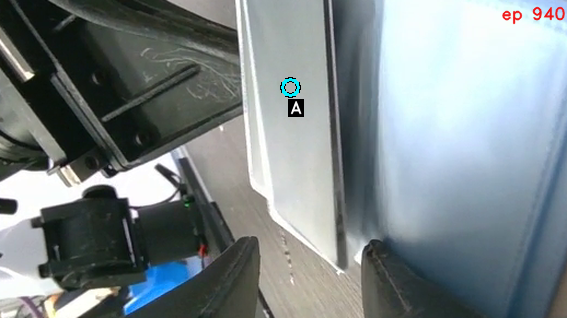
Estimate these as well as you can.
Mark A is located 5.1 centimetres from the end effector's fingertips.
